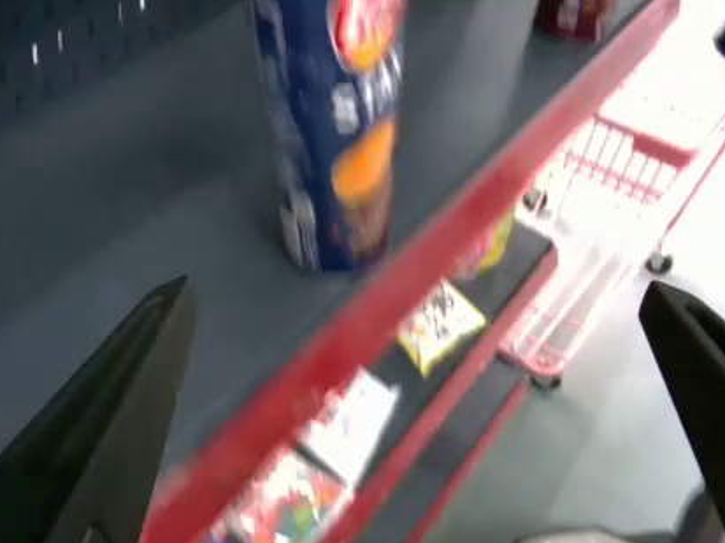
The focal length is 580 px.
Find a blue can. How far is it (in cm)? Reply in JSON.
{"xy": [329, 41], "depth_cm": 22.9}
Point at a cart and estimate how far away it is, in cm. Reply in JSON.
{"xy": [617, 183], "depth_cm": 84.7}
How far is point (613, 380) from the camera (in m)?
1.362
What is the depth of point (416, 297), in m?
0.376
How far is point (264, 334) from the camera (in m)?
0.323
